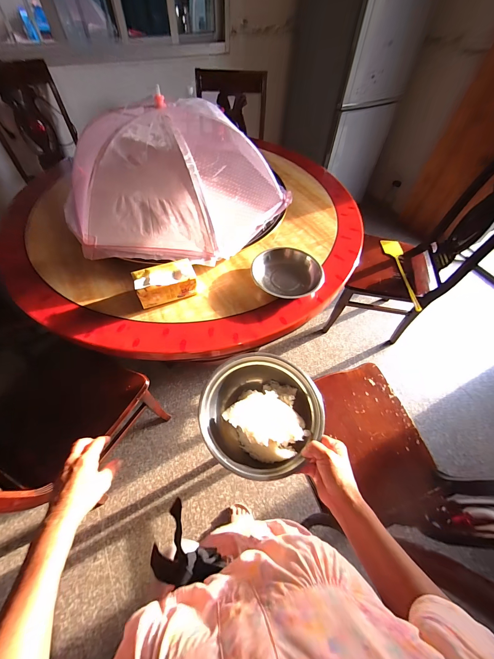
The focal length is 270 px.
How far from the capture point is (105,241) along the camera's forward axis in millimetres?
801

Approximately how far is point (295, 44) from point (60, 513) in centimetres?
242.7

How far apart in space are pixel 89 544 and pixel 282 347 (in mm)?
1221

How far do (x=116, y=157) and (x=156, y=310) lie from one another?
1.385ft

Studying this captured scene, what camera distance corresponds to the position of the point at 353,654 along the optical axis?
0.623 feet

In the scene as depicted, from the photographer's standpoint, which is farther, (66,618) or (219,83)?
(219,83)

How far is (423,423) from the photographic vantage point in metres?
1.318

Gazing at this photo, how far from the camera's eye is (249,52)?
1678 millimetres

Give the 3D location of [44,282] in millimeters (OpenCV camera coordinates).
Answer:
(-579, -135, 776)

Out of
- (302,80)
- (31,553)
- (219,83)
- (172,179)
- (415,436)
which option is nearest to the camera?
(31,553)

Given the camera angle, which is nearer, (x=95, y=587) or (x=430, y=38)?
(x=95, y=587)

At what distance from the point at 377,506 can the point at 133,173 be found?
1131 mm

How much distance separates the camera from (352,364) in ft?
4.979

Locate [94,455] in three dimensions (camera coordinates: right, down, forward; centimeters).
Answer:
(-23.6, 19.6, 42.1)

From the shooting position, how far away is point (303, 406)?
493 mm

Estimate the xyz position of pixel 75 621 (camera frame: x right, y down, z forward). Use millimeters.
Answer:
(-581, 987, 921)

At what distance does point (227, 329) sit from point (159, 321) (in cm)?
18.4

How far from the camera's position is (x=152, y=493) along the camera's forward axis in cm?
115.2

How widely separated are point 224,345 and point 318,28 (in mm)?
1992

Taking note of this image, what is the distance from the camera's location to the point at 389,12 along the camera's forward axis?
1.354 meters

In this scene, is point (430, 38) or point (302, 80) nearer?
point (430, 38)

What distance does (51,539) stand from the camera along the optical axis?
331 millimetres

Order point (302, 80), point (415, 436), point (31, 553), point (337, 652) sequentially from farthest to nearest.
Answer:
point (302, 80) → point (415, 436) → point (31, 553) → point (337, 652)
